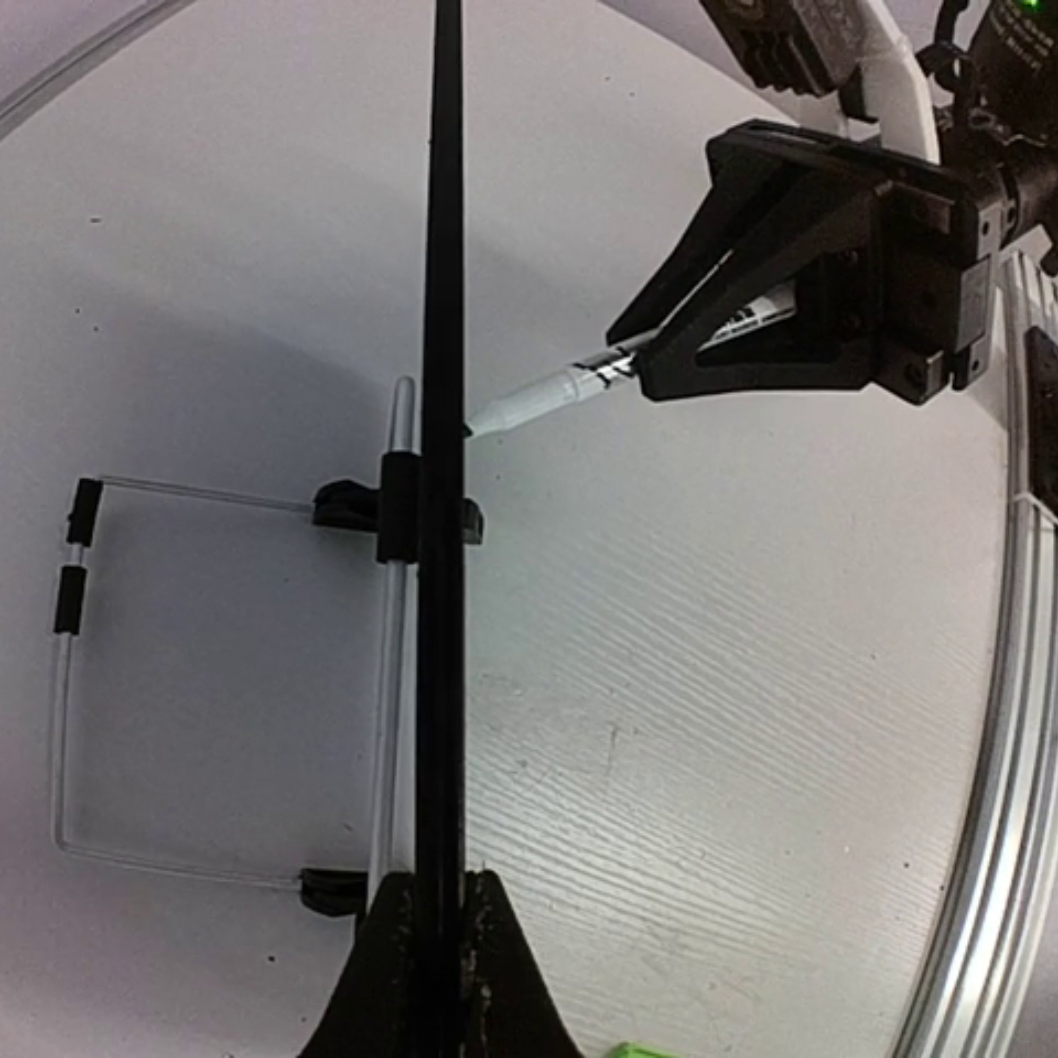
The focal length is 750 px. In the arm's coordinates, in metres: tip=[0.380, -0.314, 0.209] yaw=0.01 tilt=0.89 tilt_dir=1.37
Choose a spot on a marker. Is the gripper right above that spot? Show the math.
Marker: at (607, 369)
Where the gripper would land: (323, 852)
Offset right in the picture ≈ 0.051 m
Offset up in the picture ≈ 0.120 m
Picture right, in the arm's axes = (cos(yaw), sin(yaw)) = (cos(0.01), sin(0.01)) = (1.000, 0.010)
Picture up, in the arm's axes = (-sin(yaw), cos(yaw)) = (-0.010, 1.000)
Move = offset right × picture right + offset up × picture up = 0.051 × (1.000, 0.010) + 0.120 × (-0.010, 1.000) = (0.050, 0.121) m
Target = tip + move = (0.380, -0.314) + (0.050, 0.121) = (0.430, -0.193) m
Length of the move = √(0.050² + 0.121²) = 0.131 m
Lined up (within 0.02 m)? 0.131 ≥ 0.02, so no
